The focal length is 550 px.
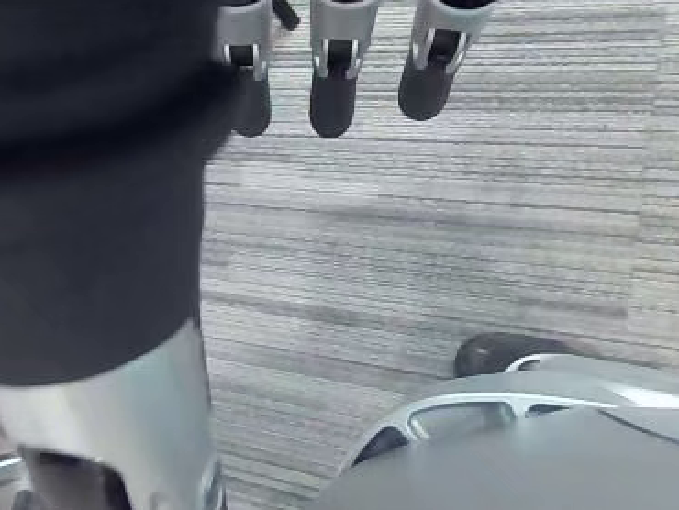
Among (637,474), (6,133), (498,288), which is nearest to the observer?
(6,133)

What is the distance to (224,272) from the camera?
0.627m

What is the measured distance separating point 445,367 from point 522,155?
8.76 inches

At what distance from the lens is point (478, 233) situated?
564 millimetres

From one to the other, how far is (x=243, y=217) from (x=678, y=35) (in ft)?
1.508

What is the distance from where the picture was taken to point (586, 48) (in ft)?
1.859

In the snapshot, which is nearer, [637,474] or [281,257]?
[637,474]

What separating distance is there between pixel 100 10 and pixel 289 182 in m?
0.590

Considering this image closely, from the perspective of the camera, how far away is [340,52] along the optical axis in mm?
183

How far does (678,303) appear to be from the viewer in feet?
1.686

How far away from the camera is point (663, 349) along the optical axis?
0.511 meters

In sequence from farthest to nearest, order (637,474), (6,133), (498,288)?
1. (498,288)
2. (637,474)
3. (6,133)

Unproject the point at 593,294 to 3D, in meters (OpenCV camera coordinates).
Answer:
(0.229, 0.036, 0.531)

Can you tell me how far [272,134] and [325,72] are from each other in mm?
475

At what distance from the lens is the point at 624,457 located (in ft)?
0.487

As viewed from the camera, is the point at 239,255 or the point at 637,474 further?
the point at 239,255

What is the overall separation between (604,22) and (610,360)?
0.322 m

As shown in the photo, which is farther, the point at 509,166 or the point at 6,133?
the point at 509,166

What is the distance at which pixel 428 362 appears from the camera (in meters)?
0.555

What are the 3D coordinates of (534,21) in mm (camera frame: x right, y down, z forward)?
(194, -237, 583)

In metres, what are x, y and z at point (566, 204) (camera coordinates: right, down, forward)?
(0.211, -0.048, 0.549)

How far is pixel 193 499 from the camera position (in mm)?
86

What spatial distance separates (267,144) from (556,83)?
30.7 cm
